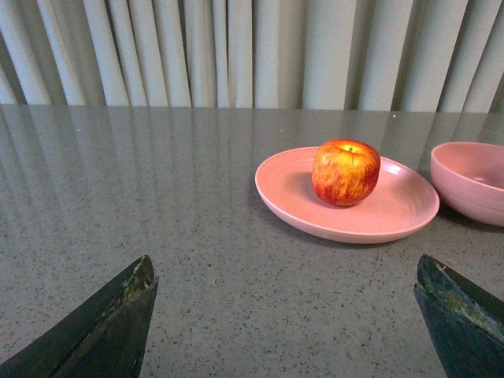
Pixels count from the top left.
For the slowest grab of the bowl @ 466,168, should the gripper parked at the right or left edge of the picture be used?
left
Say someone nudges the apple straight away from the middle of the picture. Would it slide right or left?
right
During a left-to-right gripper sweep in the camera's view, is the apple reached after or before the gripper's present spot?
after
